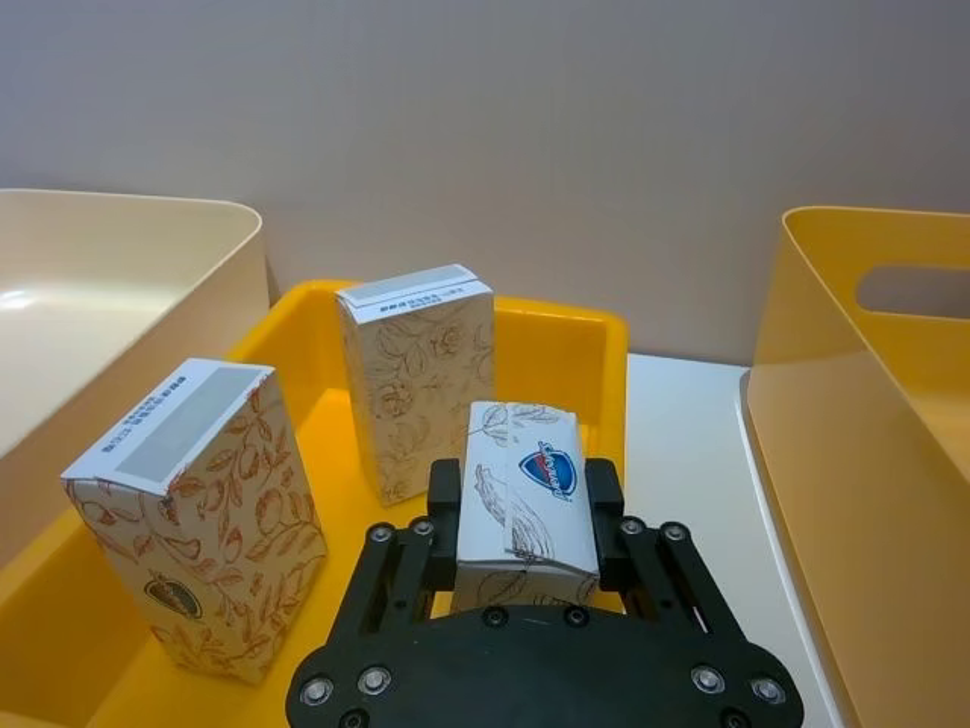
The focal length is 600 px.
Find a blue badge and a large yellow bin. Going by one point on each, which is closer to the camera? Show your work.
Blue badge: at (547, 466), depth: about 16.2 cm
Large yellow bin: at (857, 390), depth: about 20.9 cm
Depths: 16.2 < 20.9
Closer: blue badge
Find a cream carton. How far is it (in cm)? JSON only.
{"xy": [193, 499], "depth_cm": 16.7}
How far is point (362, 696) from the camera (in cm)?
10.7
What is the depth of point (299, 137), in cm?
37.2
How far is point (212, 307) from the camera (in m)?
0.326
